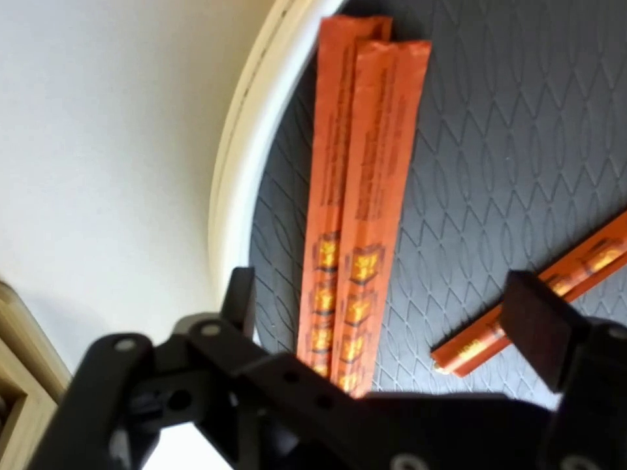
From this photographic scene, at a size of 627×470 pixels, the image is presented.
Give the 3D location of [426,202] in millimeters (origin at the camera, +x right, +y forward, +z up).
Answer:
(50, 214, 15)

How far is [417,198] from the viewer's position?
0.698 feet

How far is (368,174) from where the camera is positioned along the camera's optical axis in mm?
193

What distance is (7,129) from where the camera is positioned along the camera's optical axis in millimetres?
191

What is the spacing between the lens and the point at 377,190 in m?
0.20

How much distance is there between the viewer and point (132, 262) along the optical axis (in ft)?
0.78

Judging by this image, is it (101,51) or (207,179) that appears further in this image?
(207,179)

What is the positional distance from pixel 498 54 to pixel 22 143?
0.19 m

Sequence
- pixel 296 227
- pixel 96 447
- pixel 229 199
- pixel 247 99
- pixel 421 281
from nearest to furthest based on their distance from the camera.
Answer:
1. pixel 96 447
2. pixel 247 99
3. pixel 229 199
4. pixel 296 227
5. pixel 421 281

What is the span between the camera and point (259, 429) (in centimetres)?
9.7

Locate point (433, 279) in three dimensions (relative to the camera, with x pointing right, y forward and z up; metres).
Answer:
(0.059, 0.241, -0.022)

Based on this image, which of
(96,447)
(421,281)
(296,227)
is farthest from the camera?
(421,281)

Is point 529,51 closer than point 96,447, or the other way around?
point 96,447

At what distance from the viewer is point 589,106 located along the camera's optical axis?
0.651 feet

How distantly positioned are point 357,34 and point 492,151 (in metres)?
0.08

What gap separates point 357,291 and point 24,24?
17.4 cm

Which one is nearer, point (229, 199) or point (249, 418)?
point (249, 418)

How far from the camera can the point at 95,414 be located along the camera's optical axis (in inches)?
3.35

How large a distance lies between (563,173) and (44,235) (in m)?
0.24

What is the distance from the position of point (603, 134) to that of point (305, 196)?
4.97 inches

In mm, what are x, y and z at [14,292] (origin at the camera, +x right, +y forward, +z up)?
(-153, 237, -30)

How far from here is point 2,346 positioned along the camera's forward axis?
224mm
